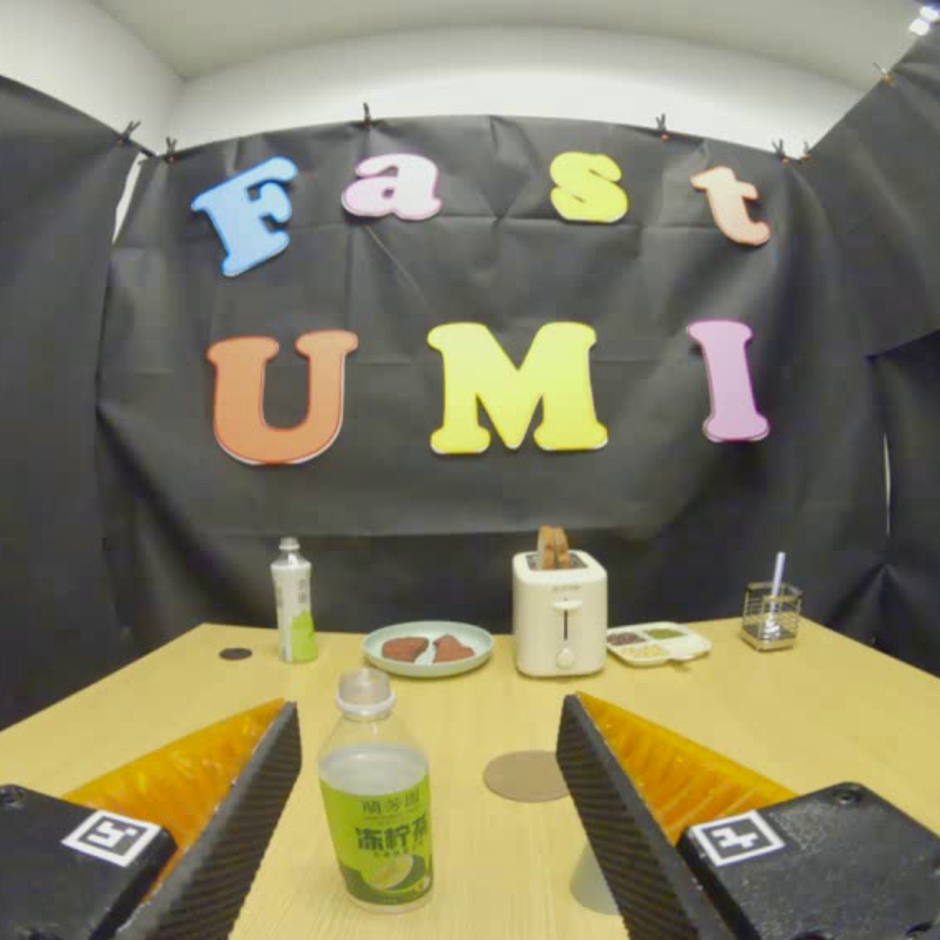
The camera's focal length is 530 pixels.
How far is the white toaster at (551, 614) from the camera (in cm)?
71.6
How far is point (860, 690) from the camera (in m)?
0.47
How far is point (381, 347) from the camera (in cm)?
101.7
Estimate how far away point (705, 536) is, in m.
0.98
